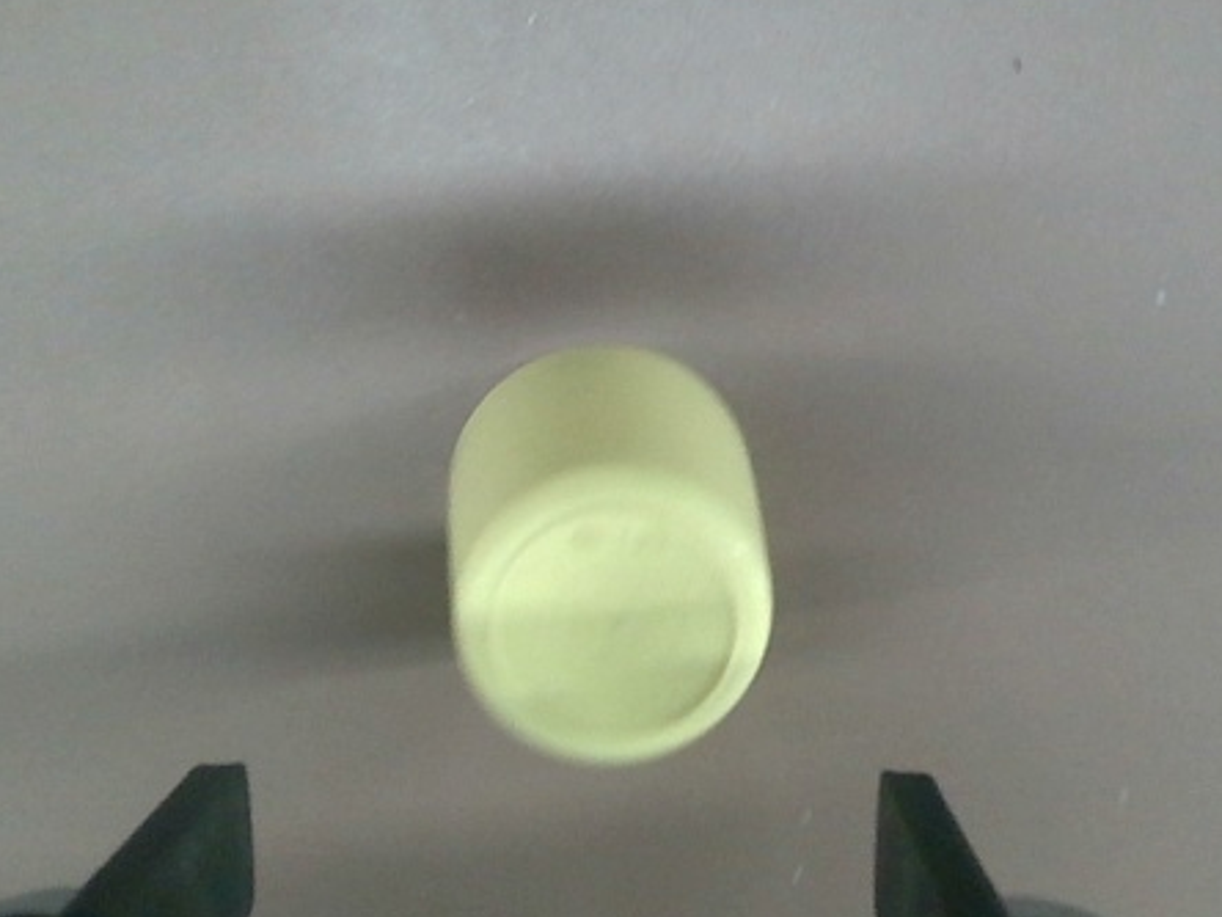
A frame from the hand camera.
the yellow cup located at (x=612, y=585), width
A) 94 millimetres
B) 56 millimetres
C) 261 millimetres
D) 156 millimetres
B)
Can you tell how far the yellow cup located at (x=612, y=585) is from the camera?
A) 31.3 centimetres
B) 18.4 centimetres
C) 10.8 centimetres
B)
